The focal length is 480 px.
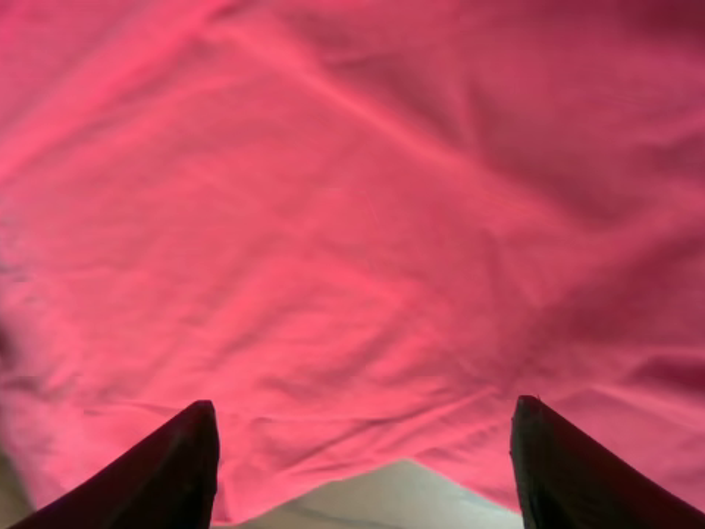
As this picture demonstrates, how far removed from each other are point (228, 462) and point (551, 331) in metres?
0.256

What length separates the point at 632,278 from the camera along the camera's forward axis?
0.701 ft

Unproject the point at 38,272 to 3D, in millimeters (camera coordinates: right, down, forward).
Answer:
(-264, 7, 403)

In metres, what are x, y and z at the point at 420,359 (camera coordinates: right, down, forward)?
(0.039, 0.054, 0.270)

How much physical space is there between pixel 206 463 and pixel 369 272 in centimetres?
18.7

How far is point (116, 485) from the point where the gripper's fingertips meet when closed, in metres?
0.046

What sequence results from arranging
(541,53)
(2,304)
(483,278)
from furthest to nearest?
1. (2,304)
2. (483,278)
3. (541,53)

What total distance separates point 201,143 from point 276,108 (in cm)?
6.0

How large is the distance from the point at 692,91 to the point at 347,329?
0.666 ft

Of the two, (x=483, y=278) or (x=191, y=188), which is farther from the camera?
(x=191, y=188)

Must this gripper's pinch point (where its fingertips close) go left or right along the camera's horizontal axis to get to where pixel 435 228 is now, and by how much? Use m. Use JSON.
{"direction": "right", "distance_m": 0.042}

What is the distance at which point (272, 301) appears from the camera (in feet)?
1.002

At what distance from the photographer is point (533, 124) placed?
216 mm

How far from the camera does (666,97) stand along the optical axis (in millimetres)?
192

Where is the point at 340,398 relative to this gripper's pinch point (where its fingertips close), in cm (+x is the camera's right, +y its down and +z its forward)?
(-0.9, 5.0, 20.5)

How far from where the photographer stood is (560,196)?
219 millimetres

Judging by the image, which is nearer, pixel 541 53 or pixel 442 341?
pixel 541 53

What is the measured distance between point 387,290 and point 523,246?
3.07 inches

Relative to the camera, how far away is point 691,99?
0.189m

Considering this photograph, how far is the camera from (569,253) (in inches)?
8.76

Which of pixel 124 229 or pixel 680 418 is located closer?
pixel 680 418

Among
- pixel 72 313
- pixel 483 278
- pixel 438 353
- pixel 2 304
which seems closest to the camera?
pixel 483 278

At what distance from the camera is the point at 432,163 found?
0.241 meters

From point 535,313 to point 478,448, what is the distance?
88 mm

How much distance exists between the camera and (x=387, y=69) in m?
0.239

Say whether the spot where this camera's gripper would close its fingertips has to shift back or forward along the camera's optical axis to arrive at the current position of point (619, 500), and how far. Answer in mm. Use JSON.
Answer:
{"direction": "back", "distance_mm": 37}

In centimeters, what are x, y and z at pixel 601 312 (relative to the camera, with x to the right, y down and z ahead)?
(11.8, 2.3, 22.3)
